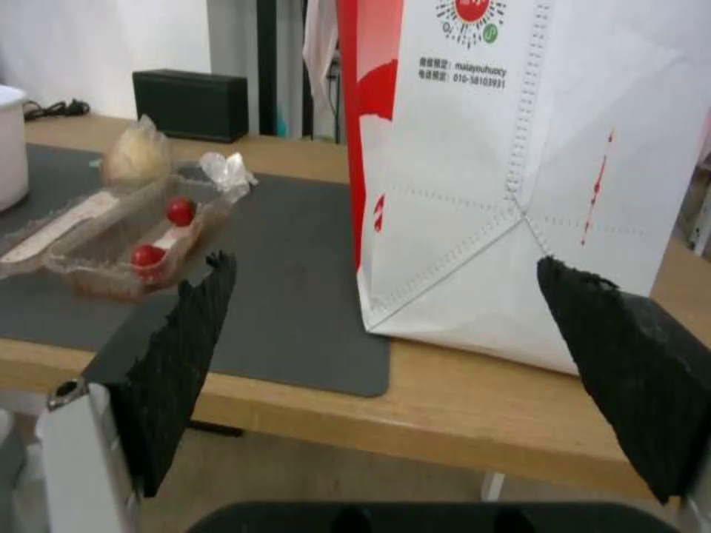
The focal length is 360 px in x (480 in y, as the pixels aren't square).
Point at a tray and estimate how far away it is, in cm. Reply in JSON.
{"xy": [72, 256], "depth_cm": 31.7}
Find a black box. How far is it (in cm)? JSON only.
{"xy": [189, 104], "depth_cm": 75.1}
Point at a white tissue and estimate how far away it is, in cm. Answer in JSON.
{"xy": [228, 172], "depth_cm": 52.1}
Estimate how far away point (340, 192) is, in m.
0.585
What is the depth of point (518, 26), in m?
0.224
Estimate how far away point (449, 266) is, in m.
0.276
